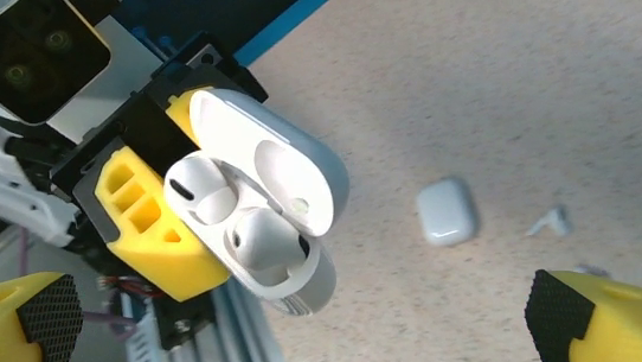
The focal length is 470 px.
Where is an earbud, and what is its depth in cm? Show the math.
Location: (197, 186)
Endpoints: (168, 171), (236, 205)
Size in the image = √((236 − 168)² + (205 − 171)²) = 76 px
True size ≈ 2.1 cm
Distance = focal length × true size / size in the image = 470 × 2.1 / 76 = 13.0 cm
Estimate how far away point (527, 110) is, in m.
0.440
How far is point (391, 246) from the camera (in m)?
0.432
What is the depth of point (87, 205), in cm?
16.1
